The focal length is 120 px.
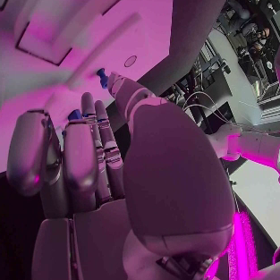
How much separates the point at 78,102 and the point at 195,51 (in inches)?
15.69

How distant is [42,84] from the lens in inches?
3.86

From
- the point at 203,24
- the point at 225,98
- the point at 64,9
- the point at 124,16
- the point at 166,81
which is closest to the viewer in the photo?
the point at 64,9

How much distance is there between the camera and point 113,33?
0.351 ft

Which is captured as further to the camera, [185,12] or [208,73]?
[208,73]

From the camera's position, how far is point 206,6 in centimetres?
15.1

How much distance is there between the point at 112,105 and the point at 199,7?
11.13 inches

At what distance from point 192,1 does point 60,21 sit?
0.619 feet

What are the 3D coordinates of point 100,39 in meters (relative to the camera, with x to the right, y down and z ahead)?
(-0.041, -0.084, 0.104)

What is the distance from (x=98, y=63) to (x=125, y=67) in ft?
0.199

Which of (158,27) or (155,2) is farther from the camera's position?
(158,27)

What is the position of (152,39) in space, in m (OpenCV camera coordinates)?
(0.021, -0.126, 0.162)

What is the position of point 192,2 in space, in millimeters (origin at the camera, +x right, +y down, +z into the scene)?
(86, -169, 127)

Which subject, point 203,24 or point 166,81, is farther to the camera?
point 166,81

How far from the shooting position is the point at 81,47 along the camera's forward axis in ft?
0.321

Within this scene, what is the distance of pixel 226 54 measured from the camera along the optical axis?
216.8 centimetres

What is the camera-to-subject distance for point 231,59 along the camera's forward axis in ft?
7.084

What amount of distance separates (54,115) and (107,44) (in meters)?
0.117

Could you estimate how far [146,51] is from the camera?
0.181m

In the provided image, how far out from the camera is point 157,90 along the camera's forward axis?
0.517 meters

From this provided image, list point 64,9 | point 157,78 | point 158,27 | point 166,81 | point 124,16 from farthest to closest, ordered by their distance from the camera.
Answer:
point 166,81 → point 157,78 → point 158,27 → point 124,16 → point 64,9

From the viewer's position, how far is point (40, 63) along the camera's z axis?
0.077m

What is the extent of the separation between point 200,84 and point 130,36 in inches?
56.72
